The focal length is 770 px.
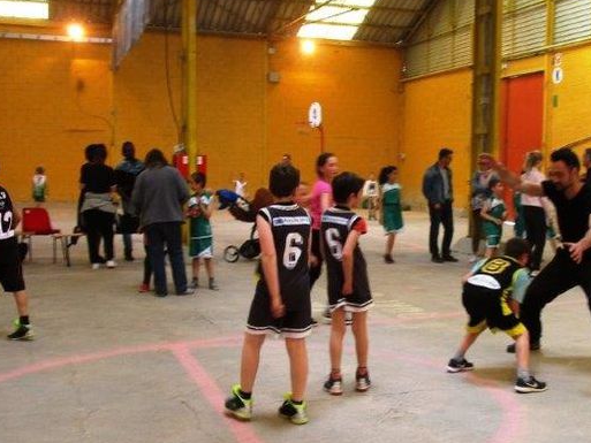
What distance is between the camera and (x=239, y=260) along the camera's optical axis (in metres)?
13.7

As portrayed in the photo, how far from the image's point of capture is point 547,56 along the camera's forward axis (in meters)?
20.6

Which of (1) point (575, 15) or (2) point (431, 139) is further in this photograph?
(2) point (431, 139)

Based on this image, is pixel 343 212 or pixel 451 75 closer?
pixel 343 212

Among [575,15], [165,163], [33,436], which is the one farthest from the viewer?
[575,15]

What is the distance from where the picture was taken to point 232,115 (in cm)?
2733

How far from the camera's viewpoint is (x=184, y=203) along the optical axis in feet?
33.3

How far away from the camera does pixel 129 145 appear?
40.5 feet

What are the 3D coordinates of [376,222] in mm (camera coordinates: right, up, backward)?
(2380, -41, -22578)

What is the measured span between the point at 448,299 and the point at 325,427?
16.7 ft

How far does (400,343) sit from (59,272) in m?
6.67

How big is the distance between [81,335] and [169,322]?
0.97m

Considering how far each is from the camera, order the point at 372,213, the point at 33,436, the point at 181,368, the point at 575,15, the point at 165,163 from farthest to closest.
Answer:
the point at 372,213 > the point at 575,15 > the point at 165,163 > the point at 181,368 > the point at 33,436

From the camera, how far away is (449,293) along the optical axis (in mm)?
10046

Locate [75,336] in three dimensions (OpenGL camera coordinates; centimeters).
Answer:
(-210, -111, -760)

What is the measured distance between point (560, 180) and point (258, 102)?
880 inches

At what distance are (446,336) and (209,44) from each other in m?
21.2

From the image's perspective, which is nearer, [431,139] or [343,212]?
[343,212]

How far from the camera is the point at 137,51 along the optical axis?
26.3 meters

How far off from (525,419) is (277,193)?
2.17m

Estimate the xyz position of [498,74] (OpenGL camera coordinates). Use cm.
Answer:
(374, 271, -1407)

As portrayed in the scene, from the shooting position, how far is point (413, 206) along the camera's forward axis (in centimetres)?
2835

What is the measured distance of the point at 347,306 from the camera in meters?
5.58
